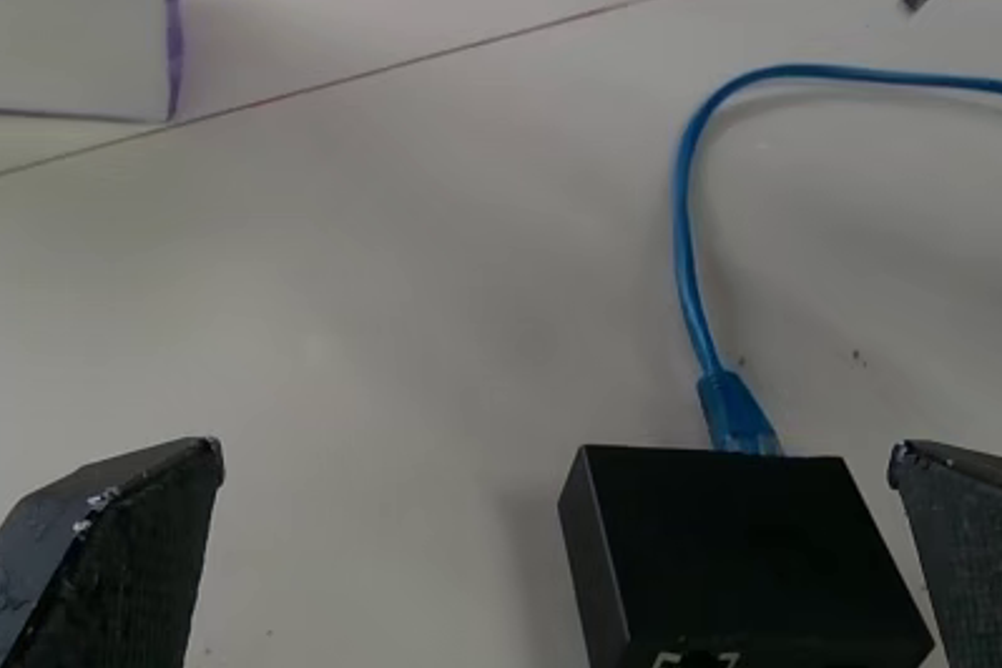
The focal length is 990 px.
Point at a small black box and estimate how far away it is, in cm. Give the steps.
Pixel: (732, 576)
Endpoints: (574, 575), (898, 572)
Size in the image = √((898 − 574)² + (575 − 572)²) = 324 px
Physical size ≈ 5.6 cm
Distance from the camera = focal length × physical size ÷ size in the image = 990 × 5.6 ÷ 324 = 17.1 cm
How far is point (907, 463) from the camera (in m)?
0.102
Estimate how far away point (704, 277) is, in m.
0.256
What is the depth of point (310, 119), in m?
0.283
